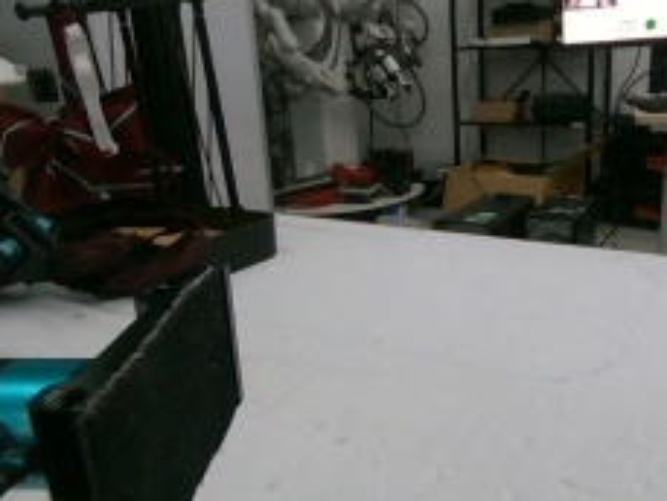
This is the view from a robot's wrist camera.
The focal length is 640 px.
Of the point at (150,368) and the point at (511,415), nearest the camera position is the point at (150,368).
Measured from the camera, the point at (65,158) is 566mm away.
Between the point at (490,21) and the point at (353,260), the one lying at greater depth is the point at (490,21).
The z-distance from the camera to the point at (659,316) is 317mm.
The distance between the camera and the point at (298,260) comes out to 473mm.
